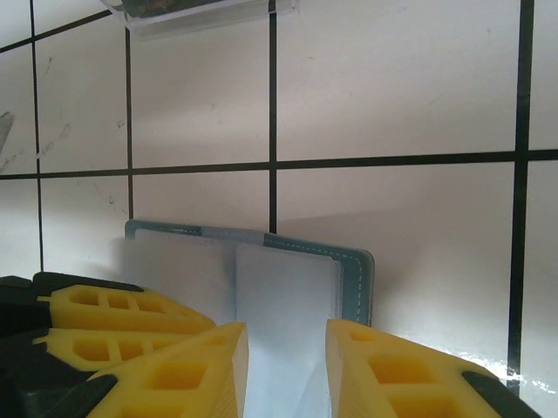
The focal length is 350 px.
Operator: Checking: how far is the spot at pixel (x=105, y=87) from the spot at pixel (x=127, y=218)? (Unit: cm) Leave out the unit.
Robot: 8.5
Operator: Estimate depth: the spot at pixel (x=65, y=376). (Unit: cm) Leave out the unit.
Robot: 8.5
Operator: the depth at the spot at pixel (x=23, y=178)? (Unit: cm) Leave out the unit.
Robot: 26.5
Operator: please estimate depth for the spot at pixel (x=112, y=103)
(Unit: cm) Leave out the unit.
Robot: 21.5
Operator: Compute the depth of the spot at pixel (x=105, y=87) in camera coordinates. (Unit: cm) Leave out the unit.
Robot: 21.7
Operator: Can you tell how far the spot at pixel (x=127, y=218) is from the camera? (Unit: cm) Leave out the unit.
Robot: 21.4
